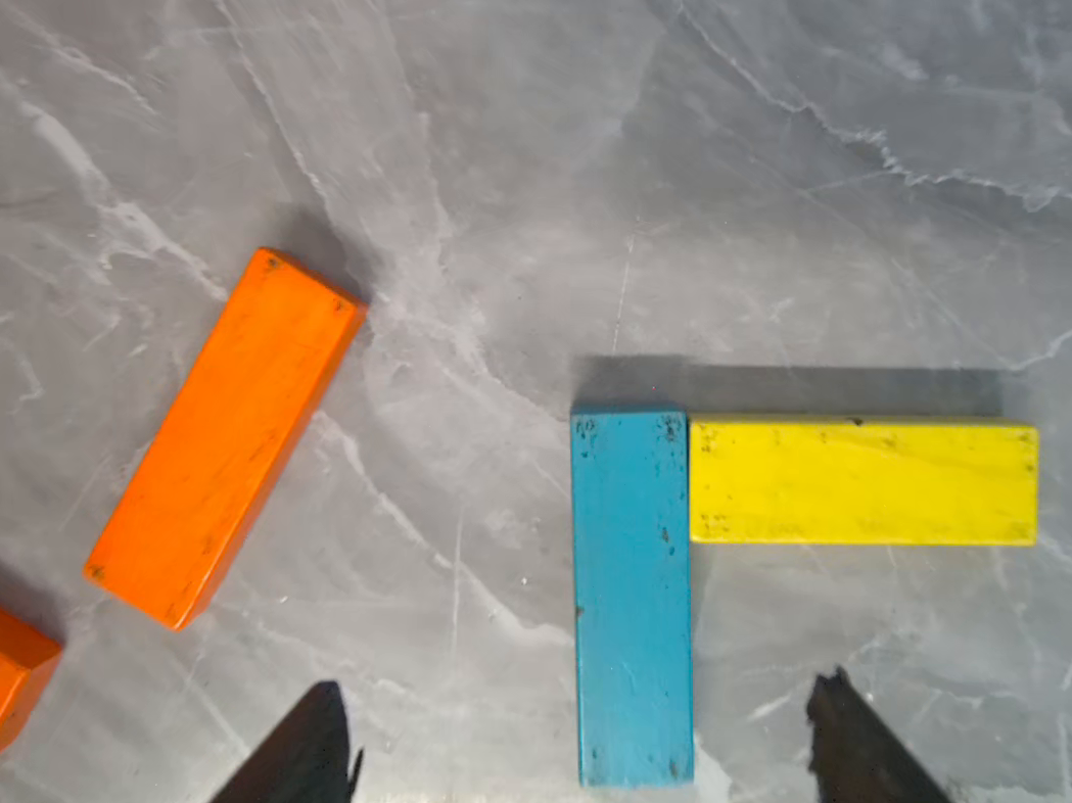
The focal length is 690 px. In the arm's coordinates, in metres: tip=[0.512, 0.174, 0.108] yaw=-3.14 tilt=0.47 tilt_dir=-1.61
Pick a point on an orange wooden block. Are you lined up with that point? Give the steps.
Orange wooden block: pixel (266, 366)
Going straight down, the gripper lands at: (580, 547)
Offset right in the image ≈ -0.079 m
Offset up in the image ≈ 0.042 m
Image right, in the arm's axes = (cos(yaw), sin(yaw)) = (cos(-3.14), sin(-3.14)) = (-1.000, -0.002)
Image up, in the arm's axes = (-sin(yaw), cos(yaw)) = (0.002, -1.000)
Move = offset right × image right + offset up × image up = -0.079 × (-1.000, -0.002) + 0.042 × (0.002, -1.000) = (0.079, -0.042) m
New position = tip + move = (0.512, 0.174) + (0.079, -0.042) = (0.591, 0.132) m
Length of the move = √(0.079² + (-0.042)²) = 0.089 m
Lined up (within 0.02 m)? 0.089 ≥ 0.02, so no
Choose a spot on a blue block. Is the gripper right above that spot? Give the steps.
Blue block: pixel (626, 447)
Going straight down, the gripper lands at: (580, 547)
Offset right in the image ≈ 0.011 m
Offset up in the image ≈ 0.024 m
Image right, in the arm's axes = (cos(yaw), sin(yaw)) = (cos(-3.14), sin(-3.14)) = (-1.000, -0.002)
Image up, in the arm's axes = (-sin(yaw), cos(yaw)) = (0.002, -1.000)
Move = offset right × image right + offset up × image up = 0.011 × (-1.000, -0.002) + 0.024 × (0.002, -1.000) = (-0.011, -0.024) m
New position = tip + move = (0.512, 0.174) + (-0.011, -0.024) = (0.501, 0.150) m
Length of the move = √((-0.011)² + (-0.024)²) = 0.026 m
Lined up (within 0.02 m)? 0.026 ≥ 0.02, so no
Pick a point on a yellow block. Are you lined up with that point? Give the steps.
Yellow block: pixel (790, 481)
Going straight down, the gripper lands at: (580, 547)
Offset right in the image ≈ 0.053 m
Offset up in the image ≈ 0.016 m
Image right, in the arm's axes = (cos(yaw), sin(yaw)) = (cos(-3.14), sin(-3.14)) = (-1.000, -0.002)
Image up, in the arm's axes = (-sin(yaw), cos(yaw)) = (0.002, -1.000)
Move = offset right × image right + offset up × image up = 0.053 × (-1.000, -0.002) + 0.016 × (0.002, -1.000) = (-0.053, -0.016) m
New position = tip + move = (0.512, 0.174) + (-0.053, -0.016) = (0.459, 0.158) m
Length of the move = √((-0.053)² + (-0.016)²) = 0.055 m
Lined up (within 0.02 m)? 0.055 ≥ 0.02, so no
